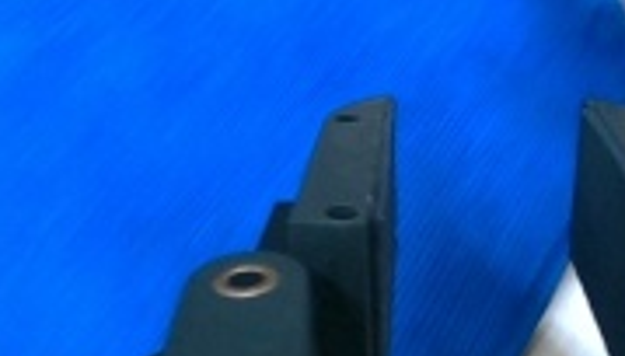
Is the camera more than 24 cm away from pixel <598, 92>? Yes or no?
no
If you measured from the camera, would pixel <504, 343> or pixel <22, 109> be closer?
pixel <504, 343>
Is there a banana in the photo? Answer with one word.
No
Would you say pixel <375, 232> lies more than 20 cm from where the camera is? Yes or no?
no
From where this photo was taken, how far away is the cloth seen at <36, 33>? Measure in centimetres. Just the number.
17.3
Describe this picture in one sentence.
The dark jaws of a gripper are held open over a bright blue, cloth-like surface, with a pale patch near the bottom right.
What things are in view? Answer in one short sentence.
There are two dark gripper jaws, a blue cloth-like surface and a whitish area at the lower right.
